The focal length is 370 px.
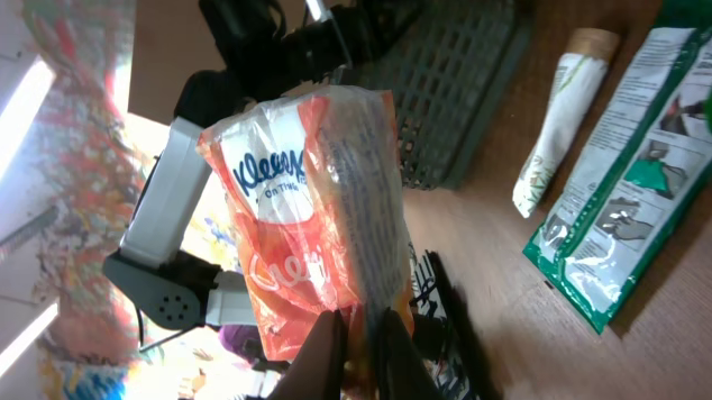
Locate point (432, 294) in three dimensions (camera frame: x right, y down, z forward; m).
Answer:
(0.128, 0.158, 0.609)

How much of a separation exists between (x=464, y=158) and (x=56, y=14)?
303.5 centimetres

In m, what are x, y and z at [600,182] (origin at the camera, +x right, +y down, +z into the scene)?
(0.239, -0.017, 0.355)

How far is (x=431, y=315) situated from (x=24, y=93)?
9.803ft

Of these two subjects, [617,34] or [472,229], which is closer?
[617,34]

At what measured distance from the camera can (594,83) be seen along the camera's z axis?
39.5cm

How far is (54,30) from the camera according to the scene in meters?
2.425

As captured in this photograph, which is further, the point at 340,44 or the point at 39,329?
the point at 39,329

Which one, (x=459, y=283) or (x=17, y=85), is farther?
(x=17, y=85)

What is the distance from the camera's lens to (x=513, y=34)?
1.901ft

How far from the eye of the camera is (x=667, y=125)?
30.3 centimetres

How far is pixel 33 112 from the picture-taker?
2.398 meters

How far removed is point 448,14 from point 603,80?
245 mm

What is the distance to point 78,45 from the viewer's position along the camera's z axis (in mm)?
2481

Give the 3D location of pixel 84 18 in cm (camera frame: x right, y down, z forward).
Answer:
(-184.3, -123.3, 243.8)

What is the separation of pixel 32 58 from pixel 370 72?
9.391 feet

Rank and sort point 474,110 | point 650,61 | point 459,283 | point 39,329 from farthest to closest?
point 39,329, point 474,110, point 459,283, point 650,61

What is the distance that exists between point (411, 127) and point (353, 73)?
0.140m

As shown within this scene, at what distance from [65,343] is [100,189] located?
1.207 m

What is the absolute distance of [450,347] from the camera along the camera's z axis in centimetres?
51.6

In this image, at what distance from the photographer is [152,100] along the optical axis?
104.8 cm

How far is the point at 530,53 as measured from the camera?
0.570 metres

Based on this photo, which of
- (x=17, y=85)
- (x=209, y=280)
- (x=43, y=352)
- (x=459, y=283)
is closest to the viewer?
(x=209, y=280)
